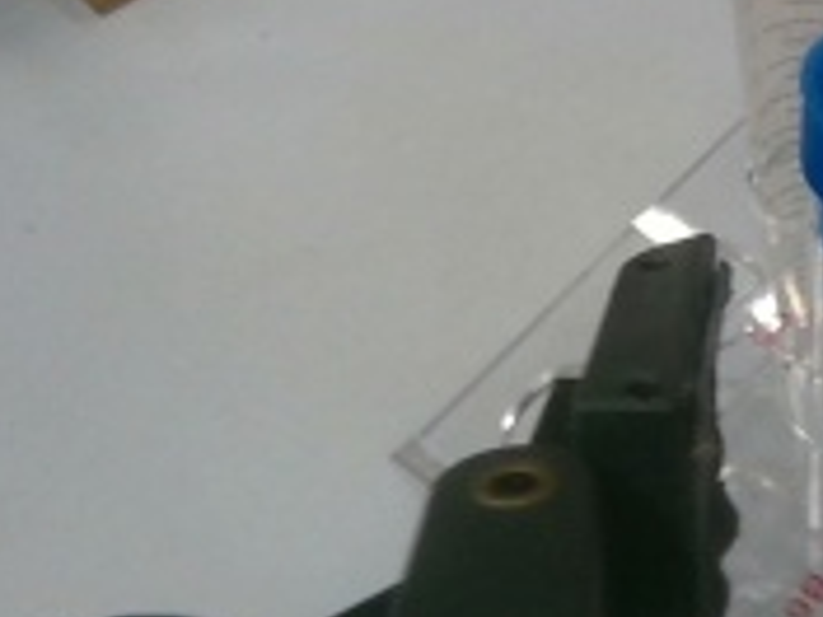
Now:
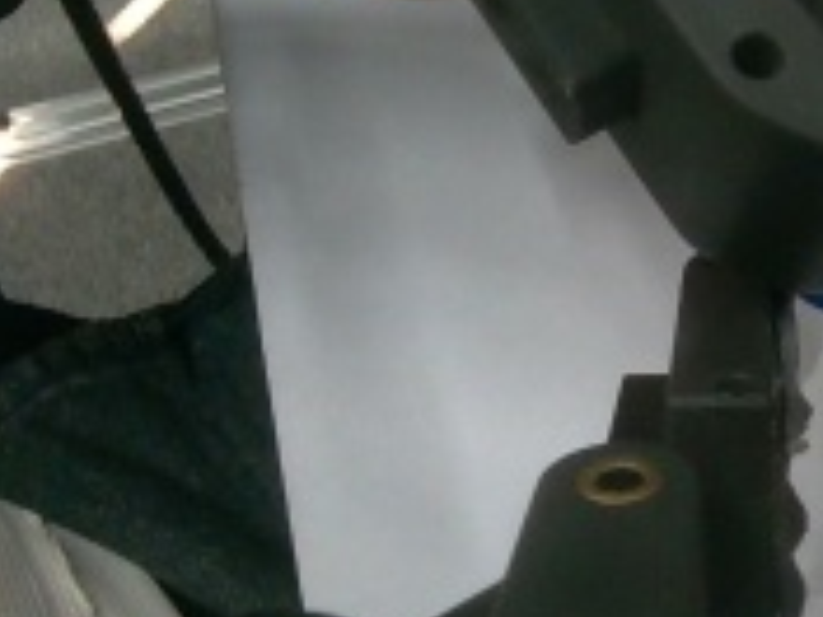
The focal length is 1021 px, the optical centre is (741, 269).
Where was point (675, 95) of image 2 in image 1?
moved
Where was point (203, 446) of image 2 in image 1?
out of view
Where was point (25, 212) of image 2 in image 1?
out of view
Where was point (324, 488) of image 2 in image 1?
out of view
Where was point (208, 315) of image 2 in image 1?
out of view
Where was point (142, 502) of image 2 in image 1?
out of view
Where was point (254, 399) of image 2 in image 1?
out of view
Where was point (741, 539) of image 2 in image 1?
on the gripper
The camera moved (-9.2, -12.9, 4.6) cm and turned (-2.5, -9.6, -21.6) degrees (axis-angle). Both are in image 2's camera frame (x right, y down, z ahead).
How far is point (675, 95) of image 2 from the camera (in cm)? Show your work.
Match in image 1: it moved, so can't triangulate
Depth by eye ≈ 9.8 cm
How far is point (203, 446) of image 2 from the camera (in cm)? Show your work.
Match in image 1: out of view, so can't triangulate
Depth by eye ≈ 30.5 cm
